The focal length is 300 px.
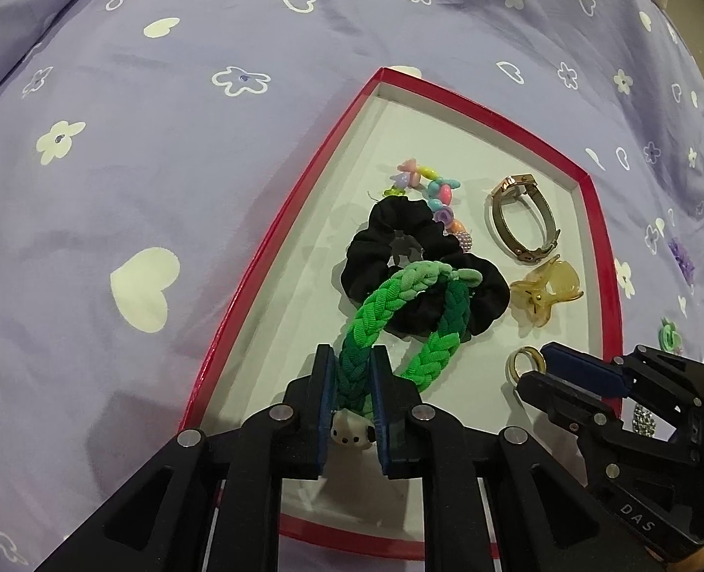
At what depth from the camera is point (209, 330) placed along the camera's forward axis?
4.65 inches

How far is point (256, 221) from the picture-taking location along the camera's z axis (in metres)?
0.140

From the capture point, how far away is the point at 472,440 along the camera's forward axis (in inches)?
2.76

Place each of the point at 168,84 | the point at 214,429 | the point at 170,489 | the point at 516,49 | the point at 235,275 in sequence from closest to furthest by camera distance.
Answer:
the point at 170,489, the point at 214,429, the point at 235,275, the point at 168,84, the point at 516,49

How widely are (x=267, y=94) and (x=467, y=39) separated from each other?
250 mm

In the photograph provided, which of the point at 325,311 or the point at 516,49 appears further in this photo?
the point at 516,49

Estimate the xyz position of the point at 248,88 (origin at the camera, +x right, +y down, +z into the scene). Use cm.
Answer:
(-7.0, -13.3, 16.6)

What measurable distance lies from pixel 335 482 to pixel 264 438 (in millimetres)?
62

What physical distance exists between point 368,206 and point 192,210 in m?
0.094

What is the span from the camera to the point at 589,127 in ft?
0.886

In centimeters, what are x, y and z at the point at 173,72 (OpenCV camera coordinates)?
(-13.3, -15.7, 15.4)

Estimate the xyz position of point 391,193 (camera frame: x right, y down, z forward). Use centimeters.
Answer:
(2.3, -5.3, 17.0)

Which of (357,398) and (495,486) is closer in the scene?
(495,486)

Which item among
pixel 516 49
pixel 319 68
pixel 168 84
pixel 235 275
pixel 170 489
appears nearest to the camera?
pixel 170 489

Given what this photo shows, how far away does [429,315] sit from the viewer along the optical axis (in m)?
0.130

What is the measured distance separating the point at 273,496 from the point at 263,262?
8.8 centimetres

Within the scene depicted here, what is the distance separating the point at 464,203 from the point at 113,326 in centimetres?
20.9

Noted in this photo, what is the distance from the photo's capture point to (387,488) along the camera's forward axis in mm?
111

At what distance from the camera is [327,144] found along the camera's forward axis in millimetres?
148

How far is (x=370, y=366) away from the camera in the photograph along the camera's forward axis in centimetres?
11.1

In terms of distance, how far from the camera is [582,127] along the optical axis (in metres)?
0.263

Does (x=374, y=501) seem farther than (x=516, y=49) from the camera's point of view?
No

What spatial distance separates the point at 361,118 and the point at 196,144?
114 mm
